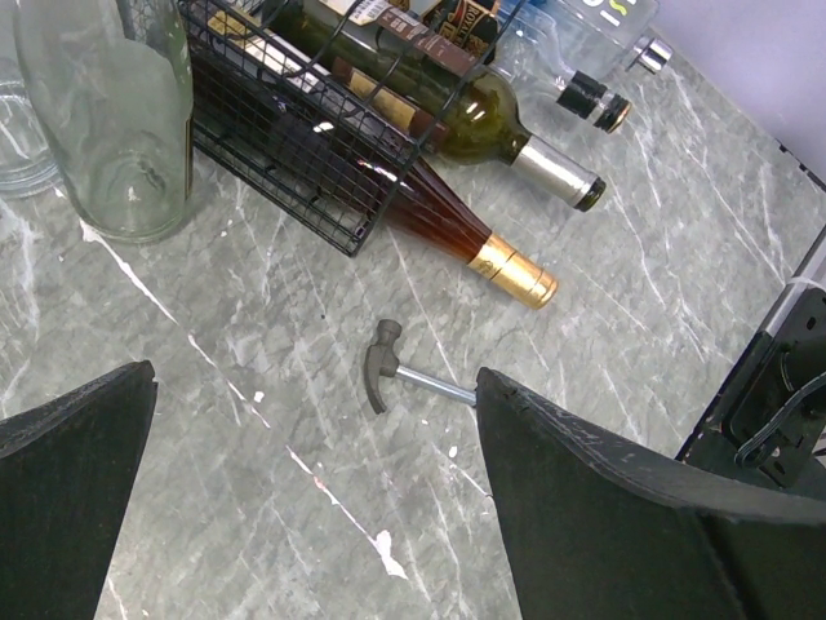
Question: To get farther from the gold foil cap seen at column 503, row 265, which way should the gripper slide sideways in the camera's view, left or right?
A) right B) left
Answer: B) left

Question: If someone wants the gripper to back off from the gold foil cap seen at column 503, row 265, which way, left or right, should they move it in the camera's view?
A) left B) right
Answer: A) left

